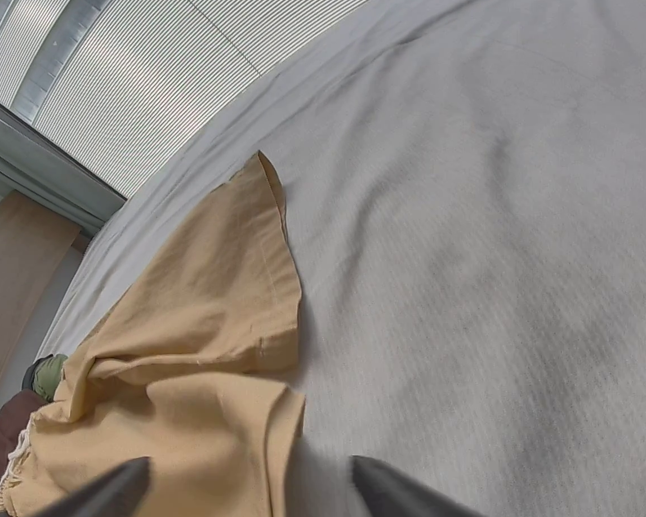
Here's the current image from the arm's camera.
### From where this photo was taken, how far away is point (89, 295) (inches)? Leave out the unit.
21.1

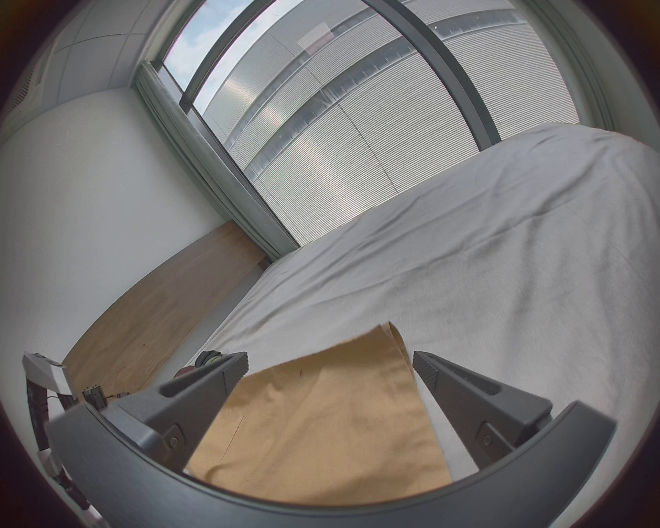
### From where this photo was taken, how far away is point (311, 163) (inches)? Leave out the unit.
39.2

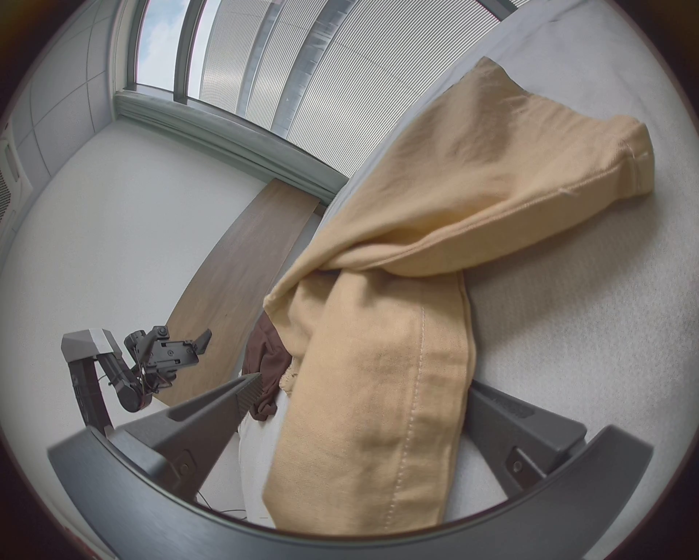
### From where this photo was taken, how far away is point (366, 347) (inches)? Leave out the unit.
2.8

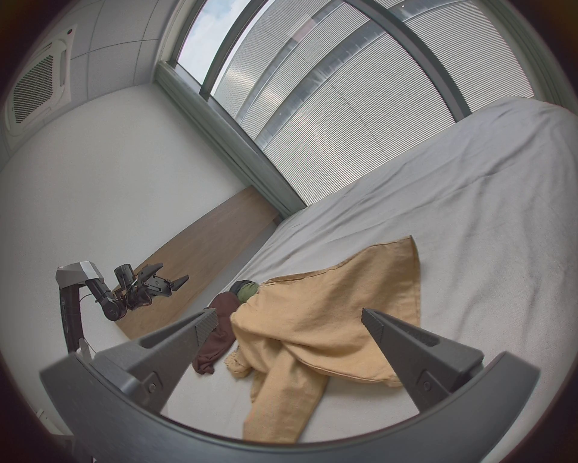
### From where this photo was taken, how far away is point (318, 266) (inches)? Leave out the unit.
17.2

